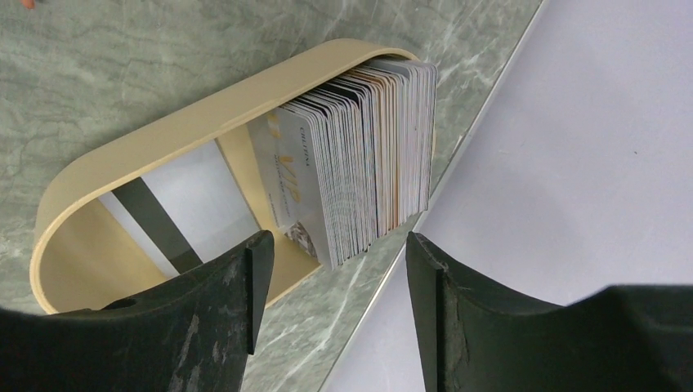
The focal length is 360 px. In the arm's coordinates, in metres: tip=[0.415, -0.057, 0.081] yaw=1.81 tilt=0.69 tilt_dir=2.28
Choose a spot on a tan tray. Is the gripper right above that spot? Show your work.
Tan tray: pixel (92, 267)
Going straight down, the gripper lands at: (310, 211)
Error right in the image ≈ -0.091 m
Error up in the image ≈ -0.020 m
Image right, in the arm's axes = (cos(yaw), sin(yaw)) = (cos(1.81), sin(1.81)) = (-0.237, 0.972)
Image up, in the arm's axes = (-sin(yaw), cos(yaw)) = (-0.972, -0.237)
Move = error right * image right + error up * image up = -0.091 * (-0.237, 0.972) + (-0.020) * (-0.972, -0.237) = (0.041, -0.084) m
Goal = tip + move = (0.415, -0.057) + (0.041, -0.084) = (0.456, -0.141) m
Distance to move = sqrt(0.041^2 + (-0.084)^2) = 0.093 m
Lined up (within 0.02 m)? 0.093 >= 0.02, so no
